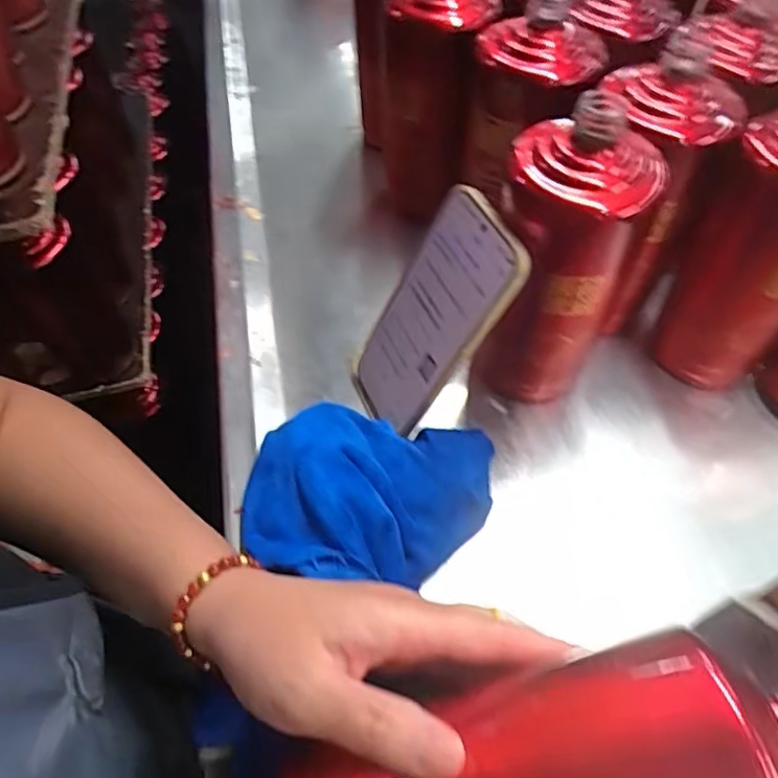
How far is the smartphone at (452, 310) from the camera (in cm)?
37.8
